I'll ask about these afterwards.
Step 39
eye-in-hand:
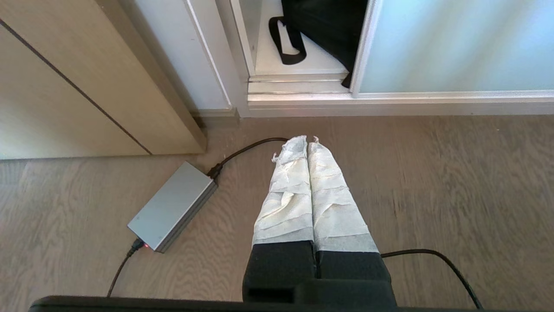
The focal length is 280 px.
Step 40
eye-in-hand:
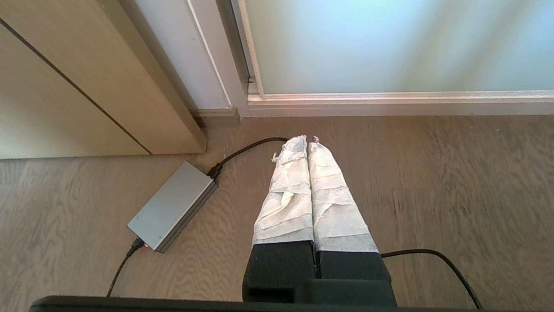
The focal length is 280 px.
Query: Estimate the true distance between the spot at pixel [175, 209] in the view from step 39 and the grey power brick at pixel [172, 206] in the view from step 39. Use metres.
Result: 0.012 meters.
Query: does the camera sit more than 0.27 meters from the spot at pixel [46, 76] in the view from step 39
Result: Yes.
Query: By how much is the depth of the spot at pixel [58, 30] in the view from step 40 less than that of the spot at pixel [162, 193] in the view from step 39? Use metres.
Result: 0.322 meters.
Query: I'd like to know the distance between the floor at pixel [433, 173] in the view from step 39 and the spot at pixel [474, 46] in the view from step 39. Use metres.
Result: 0.318 meters.
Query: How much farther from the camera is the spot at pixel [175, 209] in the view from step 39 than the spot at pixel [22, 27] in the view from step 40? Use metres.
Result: 0.302 meters.
